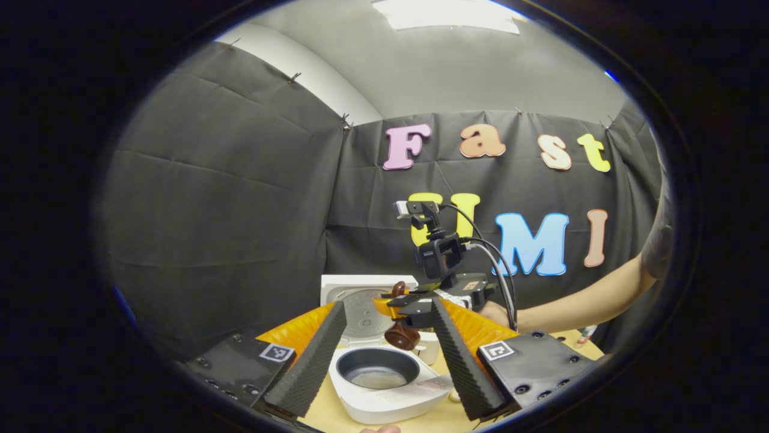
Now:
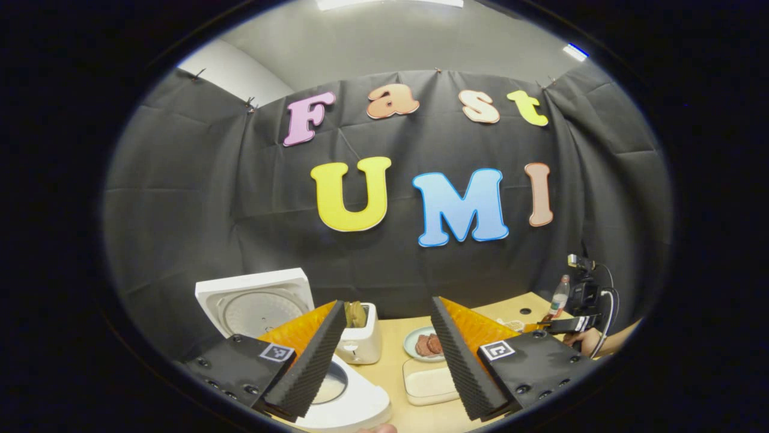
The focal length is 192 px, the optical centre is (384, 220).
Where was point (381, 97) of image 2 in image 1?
[472, 136]
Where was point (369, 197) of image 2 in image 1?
[457, 228]
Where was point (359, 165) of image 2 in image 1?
[452, 198]
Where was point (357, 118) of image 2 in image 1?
[451, 154]
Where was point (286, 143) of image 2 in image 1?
[385, 167]
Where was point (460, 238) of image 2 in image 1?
[526, 271]
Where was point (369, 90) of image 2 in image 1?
[460, 127]
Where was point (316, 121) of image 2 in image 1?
[414, 151]
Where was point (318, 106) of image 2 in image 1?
[415, 137]
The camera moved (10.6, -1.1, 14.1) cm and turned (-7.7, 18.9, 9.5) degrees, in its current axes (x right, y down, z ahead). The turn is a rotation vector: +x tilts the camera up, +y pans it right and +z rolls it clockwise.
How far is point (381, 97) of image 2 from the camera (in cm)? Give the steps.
Same point in image 1: (472, 136)
Lens distortion: too large to triangulate
Depth by eye ≈ 79.5 cm
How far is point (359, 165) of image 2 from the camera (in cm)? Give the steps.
Same point in image 1: (452, 198)
Lens distortion: too large to triangulate
Depth by eye ≈ 77.3 cm
